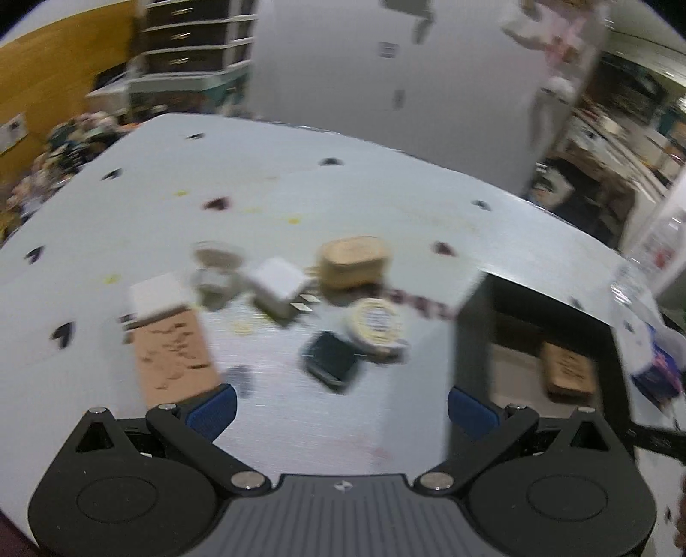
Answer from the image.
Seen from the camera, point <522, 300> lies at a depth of 29 centimeters.
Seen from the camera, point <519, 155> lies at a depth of 95 centimeters.
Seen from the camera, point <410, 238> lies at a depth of 39 centimeters.
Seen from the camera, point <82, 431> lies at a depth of 7 centimeters.
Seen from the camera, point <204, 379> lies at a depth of 22 centimeters.
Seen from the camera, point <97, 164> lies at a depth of 38 centimeters.
